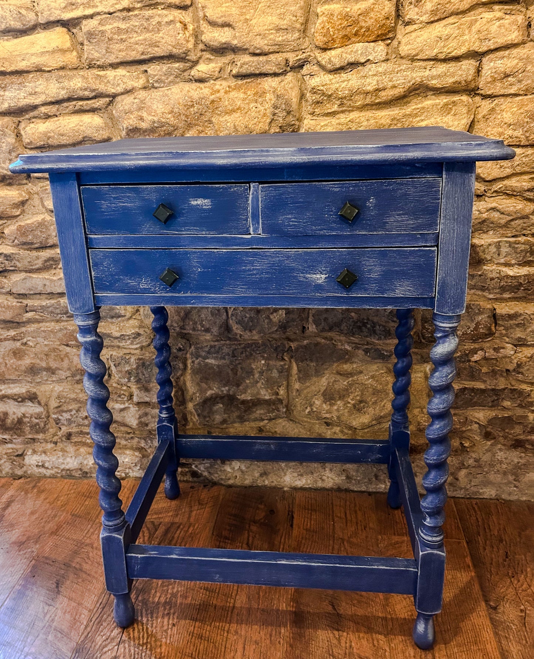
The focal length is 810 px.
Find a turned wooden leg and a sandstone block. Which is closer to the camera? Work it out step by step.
Turned wooden leg: pixel (437, 474), depth ≈ 115.9 cm
Sandstone block: pixel (211, 108), depth ≈ 139.3 cm
Compare the depths: 115.9 < 139.3
Answer: turned wooden leg
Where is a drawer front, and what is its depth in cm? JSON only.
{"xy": [266, 271], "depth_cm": 110.2}
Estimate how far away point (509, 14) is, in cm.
129.2
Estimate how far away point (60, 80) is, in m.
1.415
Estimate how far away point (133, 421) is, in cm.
160.9
